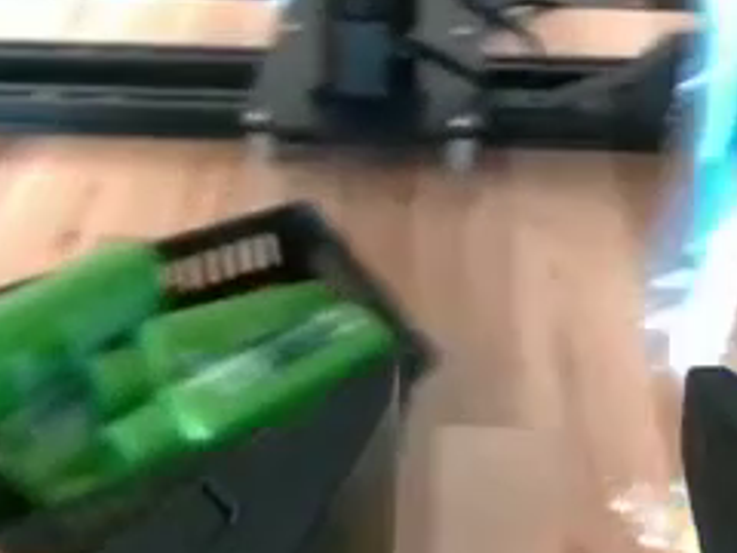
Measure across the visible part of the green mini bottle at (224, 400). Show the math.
True span ≈ 9.9 cm
Endpoints: (114, 456), (380, 323)
Apparent span = √((380 - 114)² + (456 - 323)²) = 297 px
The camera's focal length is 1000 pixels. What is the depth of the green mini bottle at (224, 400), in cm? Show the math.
Depth = focal length · true span / apparent span = 1000 · 9.9 / 297 = 33.3 cm
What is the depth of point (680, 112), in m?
0.538
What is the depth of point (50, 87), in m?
0.556
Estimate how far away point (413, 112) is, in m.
0.534
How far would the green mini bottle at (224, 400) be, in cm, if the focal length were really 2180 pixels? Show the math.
Depth = focal length · true span / apparent span = 2180 · 9.9 / 297 = 72.7 cm
